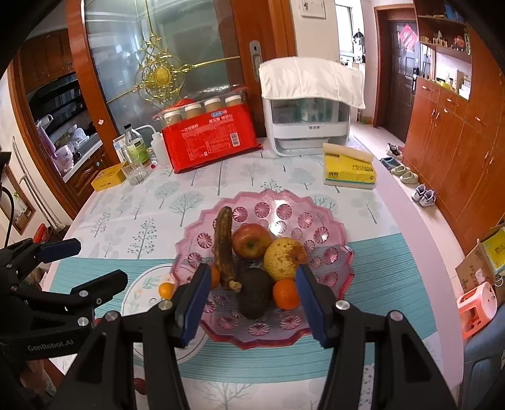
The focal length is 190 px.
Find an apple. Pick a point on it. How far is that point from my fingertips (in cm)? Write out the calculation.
Where the fingertips would meet: pixel (254, 270), depth ~ 12.9 cm
Apple: pixel (251, 239), depth ~ 30.8 cm
Ahead = object depth - fingertip depth = 30.8 - 12.9 = 17.9 cm
Right of the fingertips ~ -0.4 cm
Down from the fingertips ~ 0.0 cm
Distance = sqrt(ahead**2 + right**2 + down**2) = sqrt(17.9**2 + (-0.4)**2 + 0.0**2) = 17.9 cm
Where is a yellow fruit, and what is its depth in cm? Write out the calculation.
Position in the image: (284, 255)
Edge pixels: (271, 276), (296, 241)
Size in the image = sqrt((296 - 271)**2 + (276 - 241)**2) = 43 px
Physical size ~ 6.6 cm
Depth = focal length * physical size / size in the image = 190 * 6.6 / 43 = 29.2 cm
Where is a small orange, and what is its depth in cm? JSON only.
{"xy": [286, 298], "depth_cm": 23.8}
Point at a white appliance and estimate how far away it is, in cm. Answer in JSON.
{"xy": [309, 96], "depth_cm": 39.6}
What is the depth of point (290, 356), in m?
0.224
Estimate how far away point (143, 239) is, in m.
0.417
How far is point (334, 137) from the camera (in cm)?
51.3
